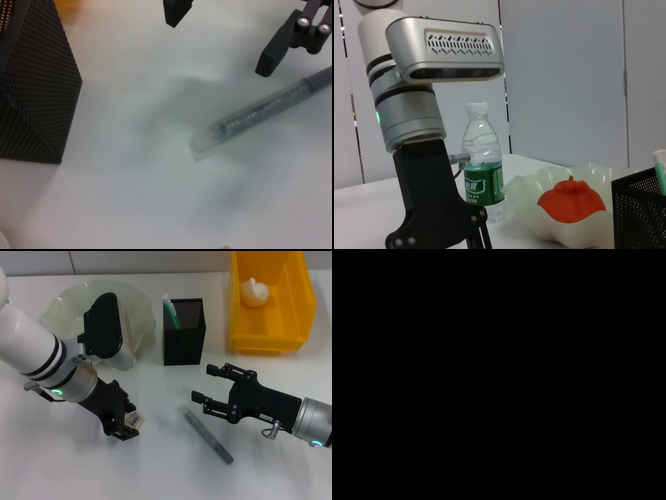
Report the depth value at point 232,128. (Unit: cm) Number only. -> 23.2
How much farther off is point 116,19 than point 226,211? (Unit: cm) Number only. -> 7.1
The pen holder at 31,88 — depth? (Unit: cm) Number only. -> 16.7
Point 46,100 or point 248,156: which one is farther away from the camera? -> point 248,156
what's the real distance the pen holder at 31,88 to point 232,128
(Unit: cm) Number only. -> 13.8
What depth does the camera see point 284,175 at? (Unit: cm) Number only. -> 22.6
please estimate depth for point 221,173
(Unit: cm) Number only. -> 22.5
